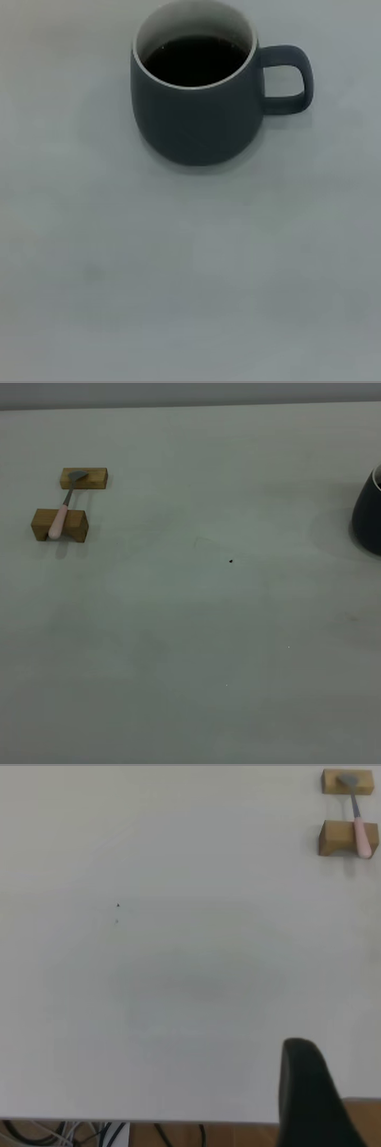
**Question:** What's the distance to the cup at column 192, row 121 from the camera position?
A) 52 cm B) 225 cm C) 108 cm D) 25 cm
**Answer:** A)

**Question:** Give the depth of point column 220, row 104 relative to the camera.
A) 29 cm B) 52 cm
**Answer:** B)

**Question:** Camera distance of point column 140, row 236?
A) 56 cm B) 264 cm C) 575 cm D) 121 cm
**Answer:** A)

**Question:** From the camera, how far is point column 113, row 137?
A) 60 cm B) 109 cm
**Answer:** A)

**Question:** Less than 35 cm from the camera: is that where point column 166, row 18 is?
A) Yes B) No
**Answer:** B)

**Question:** Compute the norm of the vector from the cup at column 192, row 121 to point column 271, row 242.
A) 10 cm B) 5 cm
**Answer:** A)

**Question:** Report the depth value at point column 271, row 242.
A) 55 cm B) 91 cm
**Answer:** A)

